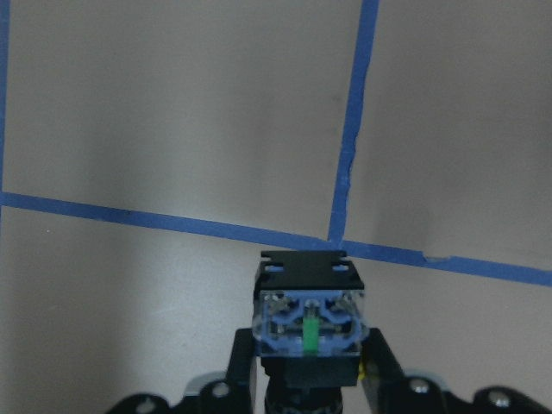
**Question:** Checking: how far is pixel (x=62, y=369) from my camera right now? I need it in m.
**Answer:** Approx. 0.287 m

**Question:** Q: distance between pixel (x=266, y=157) and pixel (x=40, y=166)? I need it in m.
**Answer:** Approx. 0.157 m

**Question:** Find the depth of pixel (x=178, y=267). I need it in m.
**Answer:** Approx. 0.268 m

**Question:** If I'm looking through this camera, how far away is pixel (x=266, y=157)? I need it in m.
**Answer:** Approx. 0.253 m

**Question:** Check whether the distance from the camera to pixel (x=40, y=166) exceeds 0.5 m. Answer yes or no.
**Answer:** No

**Question:** From the camera, how far is pixel (x=332, y=325)? I need it in m.
**Answer:** Approx. 0.119 m

**Question:** Check whether the distance from the camera to pixel (x=536, y=16) exceeds 0.5 m. Answer yes or no.
**Answer:** No

